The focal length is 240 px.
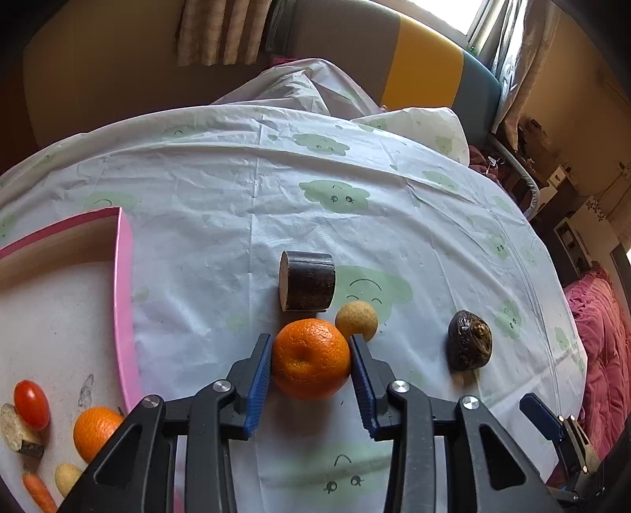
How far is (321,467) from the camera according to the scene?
0.101 metres

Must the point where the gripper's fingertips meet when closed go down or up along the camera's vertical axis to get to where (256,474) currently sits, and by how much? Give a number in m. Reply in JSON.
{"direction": "down", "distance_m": 0.068}

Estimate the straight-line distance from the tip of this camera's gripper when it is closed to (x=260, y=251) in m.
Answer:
0.070

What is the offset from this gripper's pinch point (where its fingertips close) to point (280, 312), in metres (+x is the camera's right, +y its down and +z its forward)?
(-0.018, -0.012, 0.015)

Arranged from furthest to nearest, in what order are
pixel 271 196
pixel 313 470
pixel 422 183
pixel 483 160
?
1. pixel 483 160
2. pixel 422 183
3. pixel 271 196
4. pixel 313 470

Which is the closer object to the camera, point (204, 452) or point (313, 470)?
point (204, 452)

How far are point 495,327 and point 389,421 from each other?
19.7 cm

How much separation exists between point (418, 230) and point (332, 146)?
0.141m

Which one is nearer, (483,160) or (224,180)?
(224,180)

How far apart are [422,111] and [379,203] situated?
1.416 ft

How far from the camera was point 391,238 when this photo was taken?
203 millimetres

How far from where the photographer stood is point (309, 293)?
0.125 meters

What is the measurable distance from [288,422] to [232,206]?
0.157 metres

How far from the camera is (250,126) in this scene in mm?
242

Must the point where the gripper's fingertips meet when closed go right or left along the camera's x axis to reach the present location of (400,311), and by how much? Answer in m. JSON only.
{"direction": "right", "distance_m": 0.066}

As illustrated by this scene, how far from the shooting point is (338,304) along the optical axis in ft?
0.518

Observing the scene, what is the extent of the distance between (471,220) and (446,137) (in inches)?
12.88

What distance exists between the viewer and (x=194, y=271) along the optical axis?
14.5 cm

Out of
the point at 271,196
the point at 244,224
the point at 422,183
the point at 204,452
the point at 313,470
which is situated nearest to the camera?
the point at 204,452

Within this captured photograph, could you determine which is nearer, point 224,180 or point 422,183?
point 224,180

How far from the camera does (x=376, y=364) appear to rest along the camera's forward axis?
0.310 feet

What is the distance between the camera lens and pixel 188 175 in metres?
0.185

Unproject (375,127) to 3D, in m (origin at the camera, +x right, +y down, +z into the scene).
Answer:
(0.142, -0.322, 0.442)

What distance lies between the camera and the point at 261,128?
0.245 m

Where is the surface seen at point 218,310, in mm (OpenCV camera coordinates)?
(-55, 21, 137)

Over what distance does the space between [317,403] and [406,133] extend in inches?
21.34

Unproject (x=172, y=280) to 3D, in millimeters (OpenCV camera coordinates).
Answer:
(-88, 3, 138)
